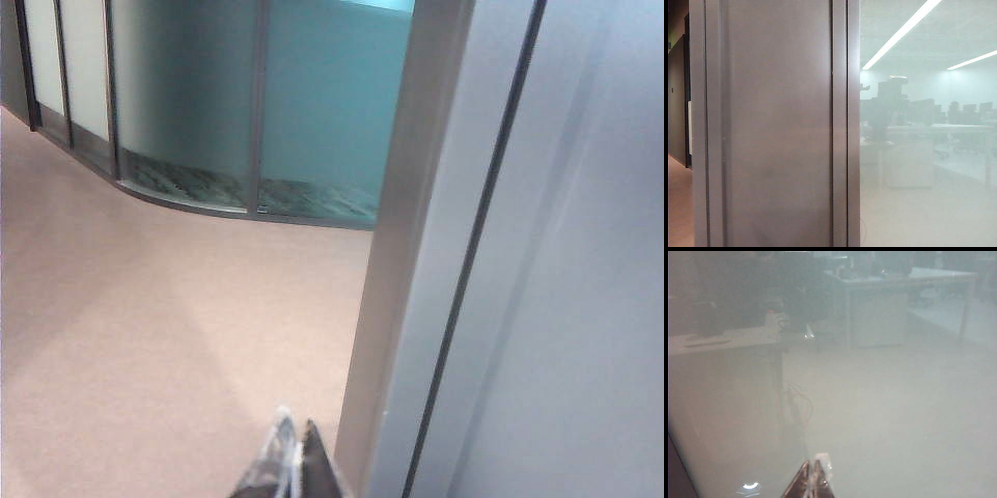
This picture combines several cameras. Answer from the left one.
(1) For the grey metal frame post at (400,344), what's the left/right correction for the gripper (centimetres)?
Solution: 3.8 centimetres to the right
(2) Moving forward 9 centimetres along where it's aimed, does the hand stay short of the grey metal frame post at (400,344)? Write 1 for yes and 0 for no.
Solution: 1
